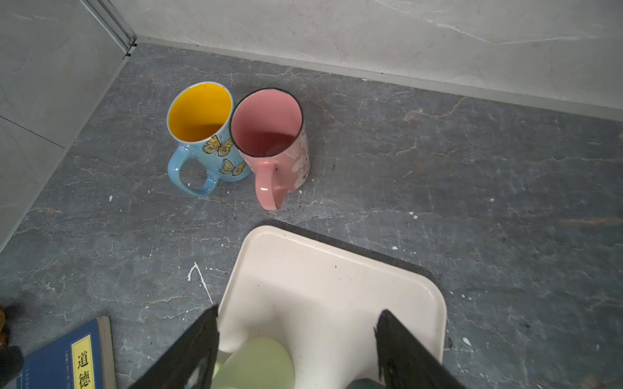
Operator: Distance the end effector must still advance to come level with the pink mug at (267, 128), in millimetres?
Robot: 244 millimetres.
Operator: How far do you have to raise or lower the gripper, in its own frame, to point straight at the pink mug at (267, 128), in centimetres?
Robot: The up/down offset of the pink mug at (267, 128) from the tool axis, in the gripper frame, is 2.9 centimetres up.
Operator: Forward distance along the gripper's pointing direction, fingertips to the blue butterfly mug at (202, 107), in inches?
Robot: Approximately 10.1 inches.
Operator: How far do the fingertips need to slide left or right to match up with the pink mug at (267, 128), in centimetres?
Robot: 4.8 centimetres left to line up with the pink mug at (267, 128).
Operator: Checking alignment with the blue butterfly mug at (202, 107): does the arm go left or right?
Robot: Left, judging by the image.
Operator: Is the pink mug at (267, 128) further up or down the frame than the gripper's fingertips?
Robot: The pink mug at (267, 128) is further up in the frame.
